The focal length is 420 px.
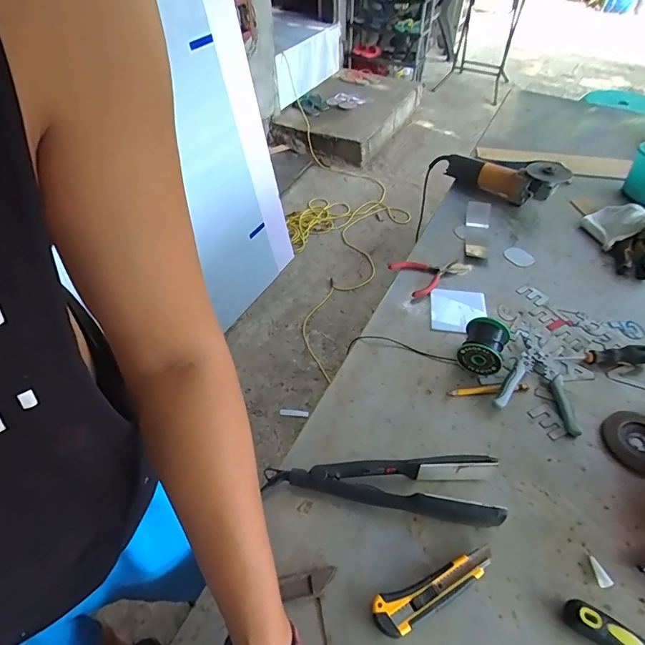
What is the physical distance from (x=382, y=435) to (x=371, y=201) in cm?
191.4

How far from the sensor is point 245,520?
0.334m

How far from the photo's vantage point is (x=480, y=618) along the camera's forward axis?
47.5cm

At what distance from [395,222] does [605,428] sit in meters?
1.753

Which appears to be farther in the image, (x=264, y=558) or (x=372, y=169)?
(x=372, y=169)

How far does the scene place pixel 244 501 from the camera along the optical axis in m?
0.338

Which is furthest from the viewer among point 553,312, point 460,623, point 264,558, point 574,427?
point 553,312

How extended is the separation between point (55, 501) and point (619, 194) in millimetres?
1335

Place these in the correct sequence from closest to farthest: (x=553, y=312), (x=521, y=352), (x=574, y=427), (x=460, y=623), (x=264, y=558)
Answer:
(x=264, y=558) < (x=460, y=623) < (x=574, y=427) < (x=521, y=352) < (x=553, y=312)

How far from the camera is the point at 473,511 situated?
510mm

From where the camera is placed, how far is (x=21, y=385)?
22.5cm

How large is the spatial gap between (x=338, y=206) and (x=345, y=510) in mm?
1939

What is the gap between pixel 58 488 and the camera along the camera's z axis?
0.943ft

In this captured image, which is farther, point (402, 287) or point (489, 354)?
point (402, 287)

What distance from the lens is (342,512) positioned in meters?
0.555

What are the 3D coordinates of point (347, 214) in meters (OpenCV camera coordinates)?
(0.136, -0.580, 2.234)

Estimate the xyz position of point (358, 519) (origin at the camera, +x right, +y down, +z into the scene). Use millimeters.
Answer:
(47, 259, 548)

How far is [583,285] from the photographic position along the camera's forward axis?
0.853m

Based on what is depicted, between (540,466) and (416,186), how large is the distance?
1.957 metres

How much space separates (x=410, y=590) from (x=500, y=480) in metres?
0.202

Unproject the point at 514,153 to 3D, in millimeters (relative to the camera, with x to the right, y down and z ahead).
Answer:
(541, -476, 1175)

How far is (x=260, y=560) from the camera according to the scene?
0.330m
